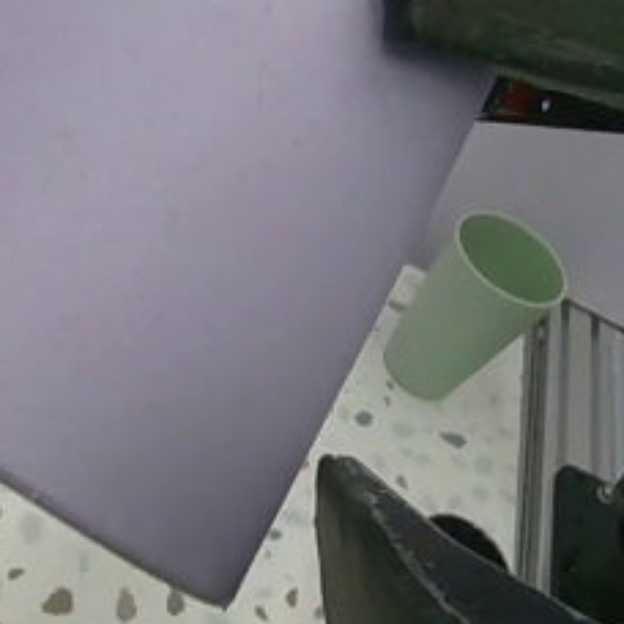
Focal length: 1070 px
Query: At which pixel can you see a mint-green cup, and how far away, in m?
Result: (474, 305), 0.724 m
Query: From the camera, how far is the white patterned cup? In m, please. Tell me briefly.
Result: I'd need a view that shows the white patterned cup, and this one doesn't.
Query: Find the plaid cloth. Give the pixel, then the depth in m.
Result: This image doesn't seem to have a plaid cloth in it.
